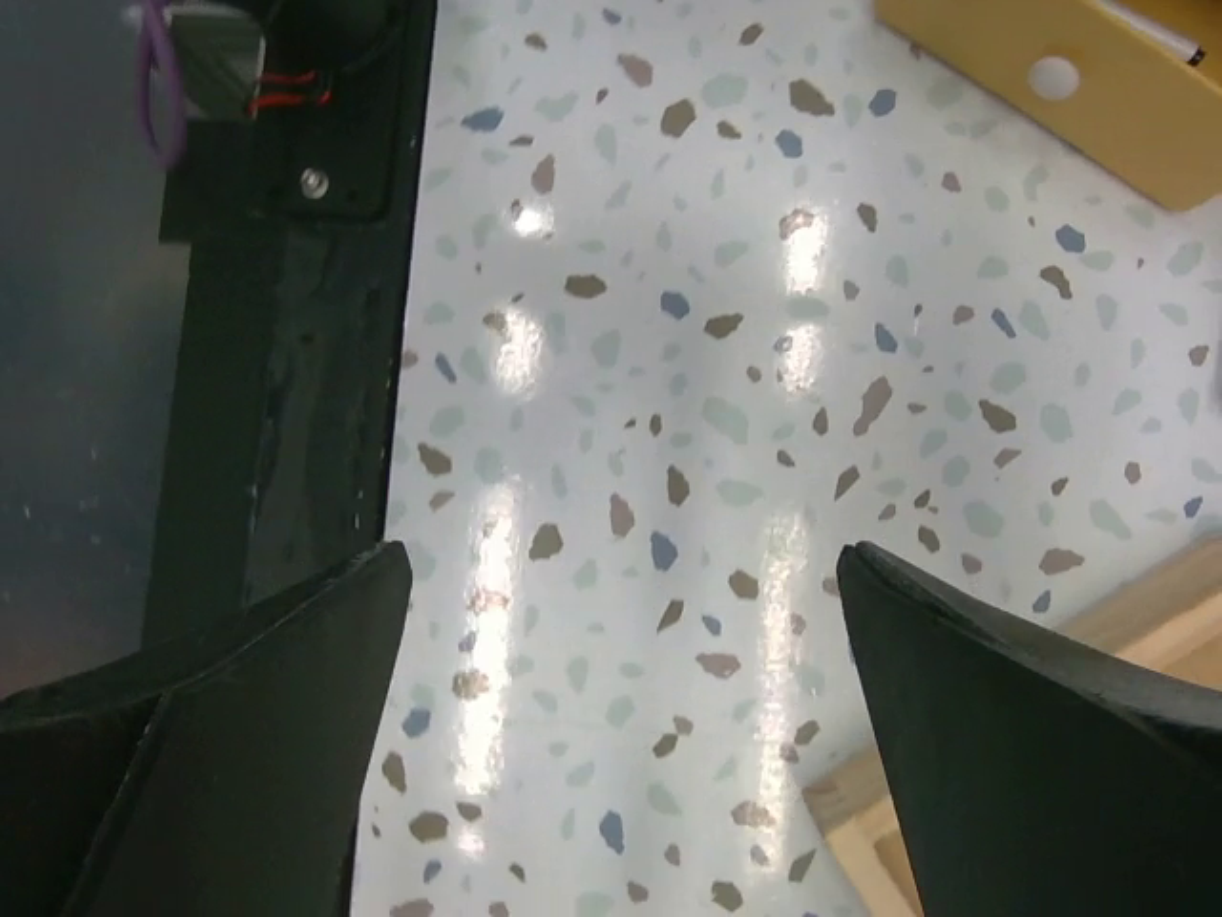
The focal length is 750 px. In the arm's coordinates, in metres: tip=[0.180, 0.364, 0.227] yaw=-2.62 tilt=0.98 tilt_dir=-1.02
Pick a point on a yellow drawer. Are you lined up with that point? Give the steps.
Yellow drawer: at (1142, 113)
Spot straight below the gripper: (641, 553)
Offset right in the image ~ 0.220 m
Offset up in the image ~ 0.190 m
Image right, in the arm's axes = (cos(yaw), sin(yaw)) = (cos(-2.62), sin(-2.62)) = (-0.867, -0.498)
Image up, in the arm's axes = (-sin(yaw), cos(yaw)) = (0.498, -0.867)
Move = offset right * image right + offset up * image up = 0.220 * (-0.867, -0.498) + 0.190 * (0.498, -0.867) = (-0.096, -0.274) m
Goal = tip + move = (0.180, 0.364) + (-0.096, -0.274) = (0.084, 0.090) m
Distance to move = sqrt((-0.096)**2 + (-0.274)**2) = 0.290 m
Lined up (within 0.02 m)? 0.290 >= 0.02, so no
